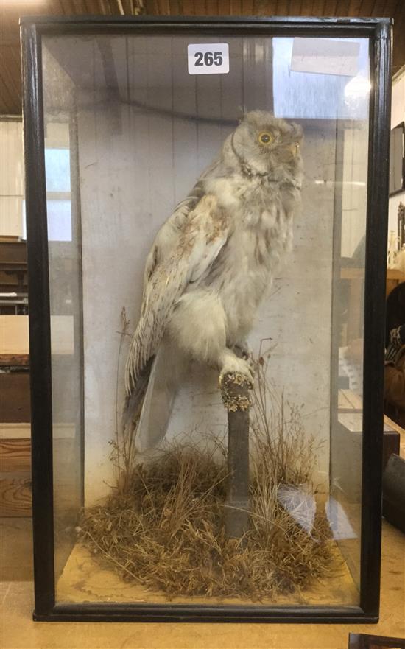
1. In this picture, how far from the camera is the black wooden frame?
81.8 cm
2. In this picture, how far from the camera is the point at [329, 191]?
91.0 cm
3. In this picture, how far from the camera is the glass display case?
89.4 cm
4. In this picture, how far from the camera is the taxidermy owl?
88.6 cm
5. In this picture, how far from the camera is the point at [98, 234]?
93.2 cm
